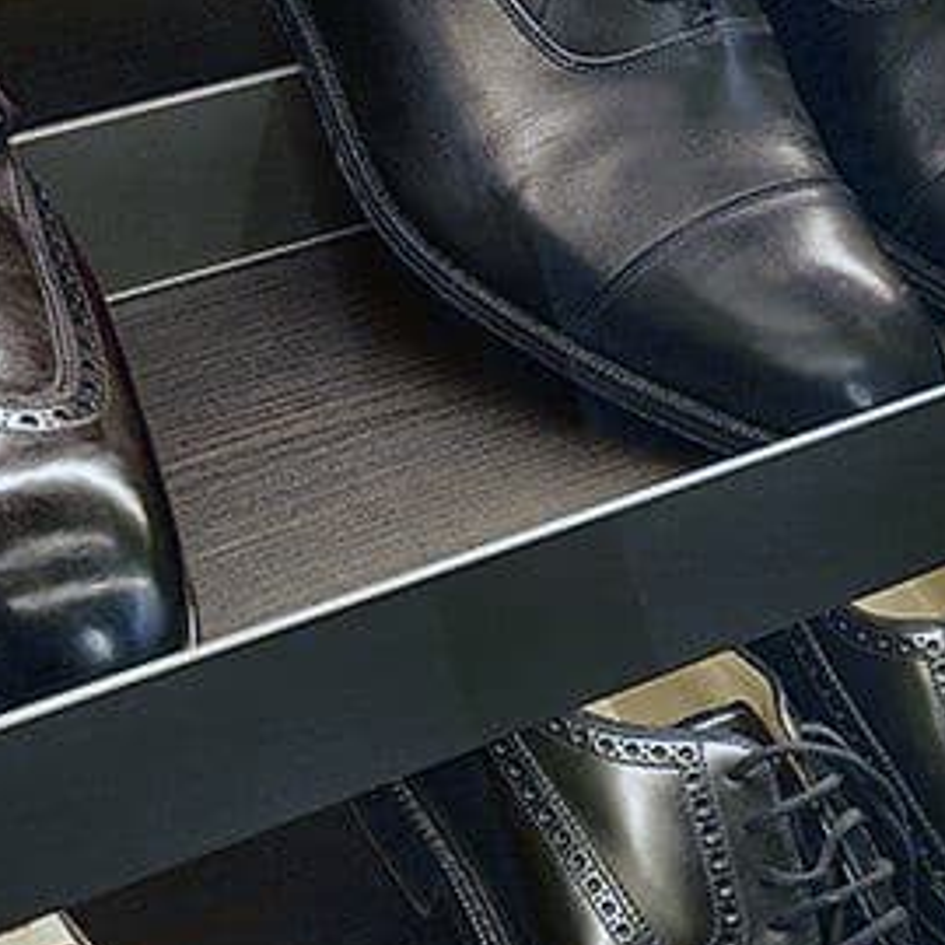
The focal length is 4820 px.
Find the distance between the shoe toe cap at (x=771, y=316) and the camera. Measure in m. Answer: 1.20
